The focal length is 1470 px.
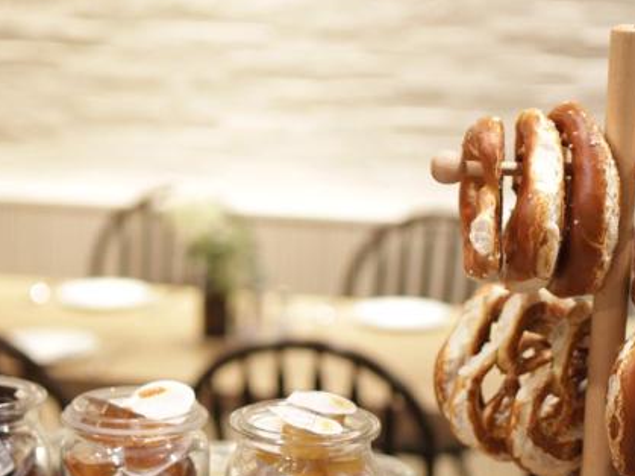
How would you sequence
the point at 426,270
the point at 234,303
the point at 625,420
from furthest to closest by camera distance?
the point at 426,270 → the point at 234,303 → the point at 625,420

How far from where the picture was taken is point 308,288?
4429mm

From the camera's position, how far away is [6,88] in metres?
4.66

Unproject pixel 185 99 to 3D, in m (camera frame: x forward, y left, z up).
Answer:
(4.53, 0.41, 0.43)

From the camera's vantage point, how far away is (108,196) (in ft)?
15.0

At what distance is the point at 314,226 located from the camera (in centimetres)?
439

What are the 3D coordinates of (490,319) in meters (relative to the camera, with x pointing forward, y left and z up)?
(1.35, -0.16, -0.07)

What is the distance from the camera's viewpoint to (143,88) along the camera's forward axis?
14.9ft

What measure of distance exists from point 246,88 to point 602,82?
1.05 meters

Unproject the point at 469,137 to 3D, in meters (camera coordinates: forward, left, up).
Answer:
(1.23, -0.12, 0.08)

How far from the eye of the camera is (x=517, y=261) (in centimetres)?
120

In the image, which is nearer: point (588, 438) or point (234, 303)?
point (588, 438)

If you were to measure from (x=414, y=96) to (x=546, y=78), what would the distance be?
381 millimetres

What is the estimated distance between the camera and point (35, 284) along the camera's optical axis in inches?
151

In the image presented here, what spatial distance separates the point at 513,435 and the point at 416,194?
311cm

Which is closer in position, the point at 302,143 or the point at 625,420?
the point at 625,420

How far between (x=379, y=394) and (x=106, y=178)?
2058mm

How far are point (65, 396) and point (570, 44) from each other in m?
1.97

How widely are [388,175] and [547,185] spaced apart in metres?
3.22

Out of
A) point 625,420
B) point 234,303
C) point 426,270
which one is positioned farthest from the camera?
point 426,270

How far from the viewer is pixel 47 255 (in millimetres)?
4590

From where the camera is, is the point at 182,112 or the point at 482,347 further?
the point at 182,112

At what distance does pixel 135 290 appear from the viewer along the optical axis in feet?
11.9
